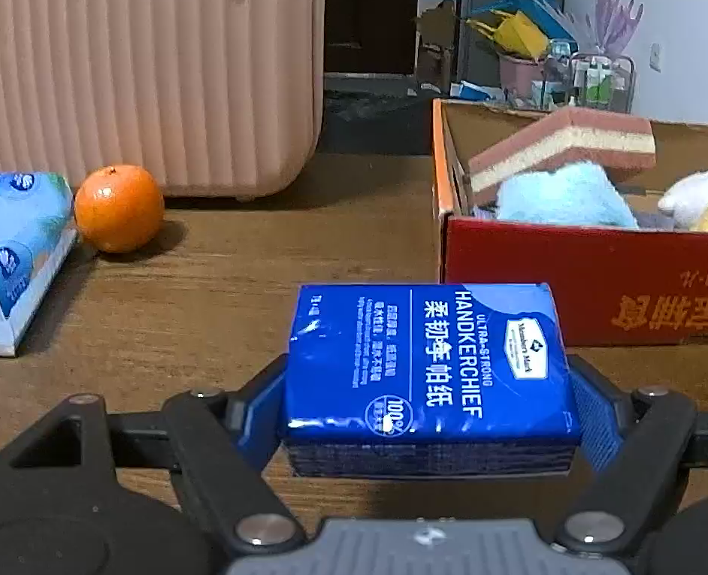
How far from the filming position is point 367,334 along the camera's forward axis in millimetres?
144

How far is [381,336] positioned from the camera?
14.4 centimetres

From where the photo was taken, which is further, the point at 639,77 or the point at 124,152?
the point at 639,77

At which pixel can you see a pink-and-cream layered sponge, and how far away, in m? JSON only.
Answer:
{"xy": [563, 146], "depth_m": 0.266}

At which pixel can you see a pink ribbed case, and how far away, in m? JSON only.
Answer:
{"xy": [142, 42], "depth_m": 0.349}

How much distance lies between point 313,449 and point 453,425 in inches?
1.30

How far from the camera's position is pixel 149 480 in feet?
0.670

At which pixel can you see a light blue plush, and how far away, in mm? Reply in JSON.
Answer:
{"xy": [559, 195], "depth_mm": 252}

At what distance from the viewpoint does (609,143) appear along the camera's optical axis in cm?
27.1

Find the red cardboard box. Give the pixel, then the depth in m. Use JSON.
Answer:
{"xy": [661, 290], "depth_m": 0.245}

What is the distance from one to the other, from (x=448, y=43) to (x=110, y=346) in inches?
152.73

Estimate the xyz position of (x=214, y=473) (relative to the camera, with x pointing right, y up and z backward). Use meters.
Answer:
(-0.021, -0.028, -0.080)

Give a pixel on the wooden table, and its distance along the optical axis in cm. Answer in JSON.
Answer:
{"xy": [209, 327], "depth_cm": 29.5}

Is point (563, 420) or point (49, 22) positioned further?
point (49, 22)

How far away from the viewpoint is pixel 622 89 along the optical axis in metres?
1.749

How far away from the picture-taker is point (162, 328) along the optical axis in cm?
29.5

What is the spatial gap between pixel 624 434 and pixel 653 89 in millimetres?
1883

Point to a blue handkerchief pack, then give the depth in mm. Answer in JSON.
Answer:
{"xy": [427, 365], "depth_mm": 136}

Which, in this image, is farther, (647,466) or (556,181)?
(556,181)

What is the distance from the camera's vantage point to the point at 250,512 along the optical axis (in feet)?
0.232

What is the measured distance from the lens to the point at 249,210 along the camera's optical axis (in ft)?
1.374

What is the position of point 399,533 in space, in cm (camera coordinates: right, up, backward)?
(0.5, -3.0, -6.4)
